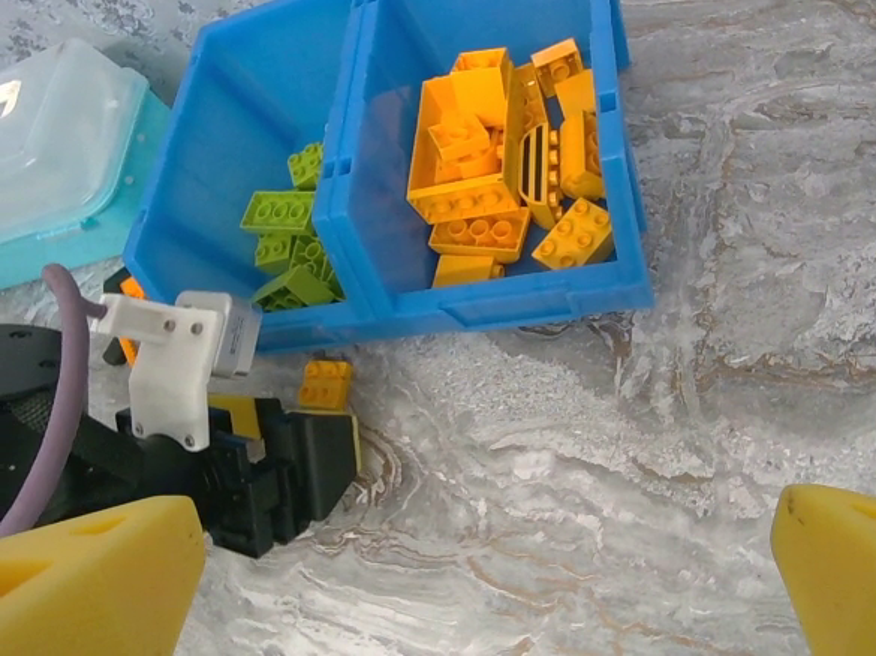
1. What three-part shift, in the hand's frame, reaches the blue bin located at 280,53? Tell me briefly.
Shift 15 cm left, 5 cm up and 41 cm forward.
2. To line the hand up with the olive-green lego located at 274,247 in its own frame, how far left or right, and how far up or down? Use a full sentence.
It's 15 cm left and 8 cm down in the gripper's frame.
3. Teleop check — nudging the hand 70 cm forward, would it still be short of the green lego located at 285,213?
Nope.
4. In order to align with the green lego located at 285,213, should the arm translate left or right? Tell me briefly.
Looks like left.
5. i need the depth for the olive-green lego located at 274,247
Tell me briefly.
44 cm from the camera.
